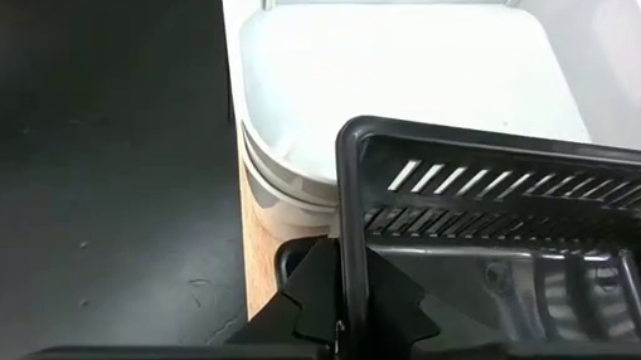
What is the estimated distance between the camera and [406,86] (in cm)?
26.9

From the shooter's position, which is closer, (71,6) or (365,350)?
(365,350)

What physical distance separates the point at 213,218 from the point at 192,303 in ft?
0.241

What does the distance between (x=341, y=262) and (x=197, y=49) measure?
0.383 metres

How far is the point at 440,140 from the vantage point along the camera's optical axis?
120mm

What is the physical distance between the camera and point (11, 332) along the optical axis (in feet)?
0.951

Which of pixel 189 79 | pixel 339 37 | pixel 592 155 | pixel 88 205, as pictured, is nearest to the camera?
pixel 592 155

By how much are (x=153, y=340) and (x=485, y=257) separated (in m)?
0.252

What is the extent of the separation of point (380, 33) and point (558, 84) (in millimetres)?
130

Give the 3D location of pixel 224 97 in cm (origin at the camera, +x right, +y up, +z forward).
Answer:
(-9.4, 8.0, 40.3)

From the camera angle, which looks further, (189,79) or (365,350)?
(189,79)

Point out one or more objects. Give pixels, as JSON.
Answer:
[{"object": "black slatted basket", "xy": [513, 258]}]

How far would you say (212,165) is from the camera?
37.3cm

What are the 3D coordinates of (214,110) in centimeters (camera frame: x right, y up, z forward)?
(-10.2, 6.7, 39.5)

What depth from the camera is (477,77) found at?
0.928 ft

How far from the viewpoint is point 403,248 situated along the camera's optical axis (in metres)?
0.177

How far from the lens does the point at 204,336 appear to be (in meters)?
0.316

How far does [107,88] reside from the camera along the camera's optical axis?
0.381m
